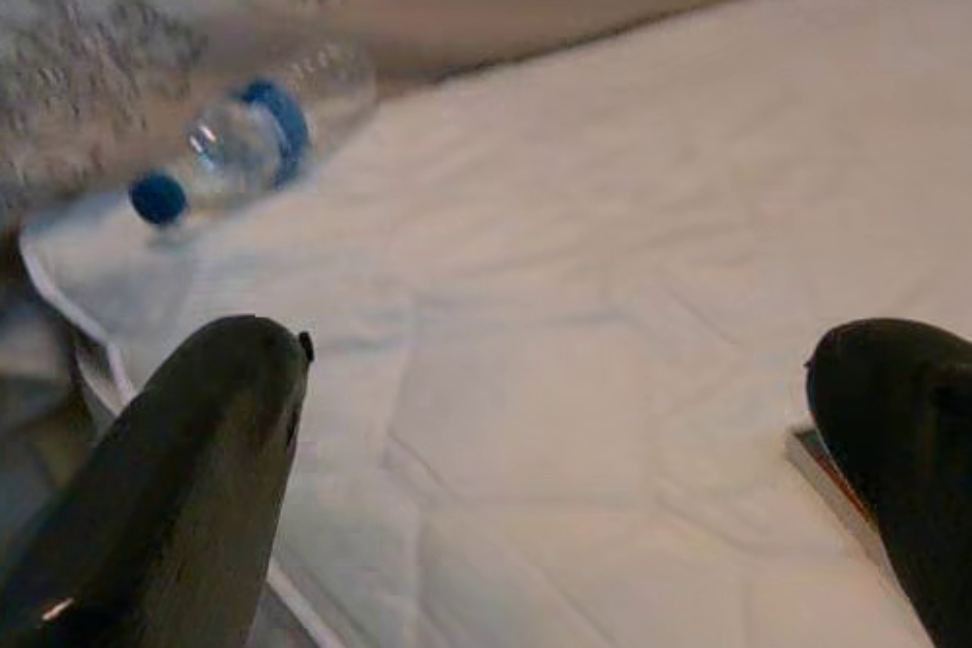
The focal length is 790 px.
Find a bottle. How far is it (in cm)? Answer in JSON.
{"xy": [285, 121], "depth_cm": 49.6}
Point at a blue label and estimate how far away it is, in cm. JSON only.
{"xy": [260, 92], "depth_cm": 49.1}
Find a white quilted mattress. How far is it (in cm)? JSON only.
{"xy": [567, 277], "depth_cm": 43.7}
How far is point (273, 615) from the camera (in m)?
0.388
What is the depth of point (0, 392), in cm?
55.3
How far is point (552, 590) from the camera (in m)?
0.296
